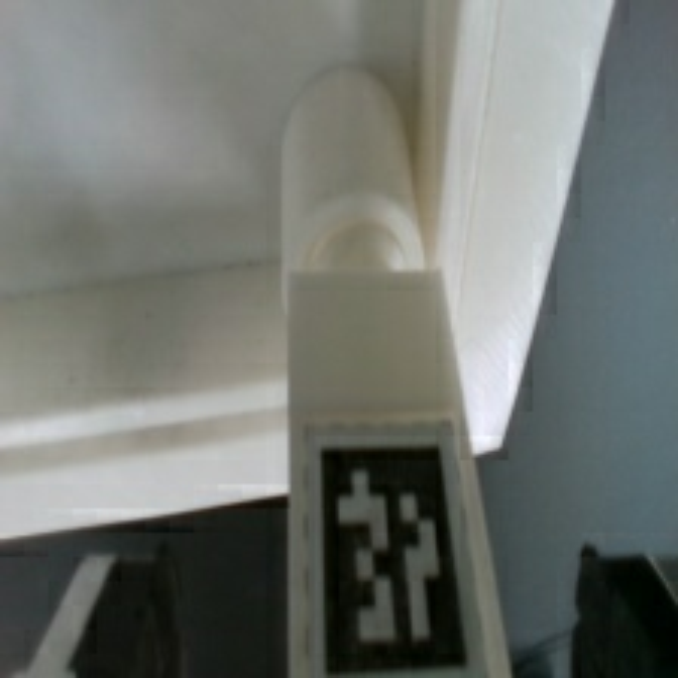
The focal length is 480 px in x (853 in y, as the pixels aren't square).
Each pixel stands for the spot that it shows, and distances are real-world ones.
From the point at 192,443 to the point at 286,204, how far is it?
0.165 ft

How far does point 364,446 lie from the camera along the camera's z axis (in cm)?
8.6

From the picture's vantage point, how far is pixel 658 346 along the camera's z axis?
0.182 meters

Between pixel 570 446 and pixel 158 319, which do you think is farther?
pixel 570 446

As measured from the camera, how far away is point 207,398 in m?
0.137

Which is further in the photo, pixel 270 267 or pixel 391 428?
pixel 270 267

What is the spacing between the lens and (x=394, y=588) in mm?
78

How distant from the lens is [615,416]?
7.91 inches

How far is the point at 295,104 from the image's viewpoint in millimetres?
122

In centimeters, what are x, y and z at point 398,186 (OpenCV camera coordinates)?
(1.3, -2.0, 11.5)

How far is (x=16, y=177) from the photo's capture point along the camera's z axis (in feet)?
0.408

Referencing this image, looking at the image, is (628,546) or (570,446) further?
(628,546)

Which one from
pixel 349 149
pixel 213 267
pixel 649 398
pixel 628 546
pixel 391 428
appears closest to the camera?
pixel 391 428

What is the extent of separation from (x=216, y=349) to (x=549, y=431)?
5.52 inches

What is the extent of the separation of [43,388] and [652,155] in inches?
7.18

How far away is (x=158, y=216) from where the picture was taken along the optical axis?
13.4cm

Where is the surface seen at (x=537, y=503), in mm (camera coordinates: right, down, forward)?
(93, 46, 230)

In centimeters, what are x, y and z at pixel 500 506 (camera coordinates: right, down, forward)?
(7.5, 4.7, 22.9)

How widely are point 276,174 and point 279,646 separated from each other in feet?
0.660

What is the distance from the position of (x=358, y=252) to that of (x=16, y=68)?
3.29 inches

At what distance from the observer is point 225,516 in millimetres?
213

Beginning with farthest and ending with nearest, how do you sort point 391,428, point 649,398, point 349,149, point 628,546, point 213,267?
point 628,546 > point 649,398 > point 213,267 > point 349,149 > point 391,428

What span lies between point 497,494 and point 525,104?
0.151m
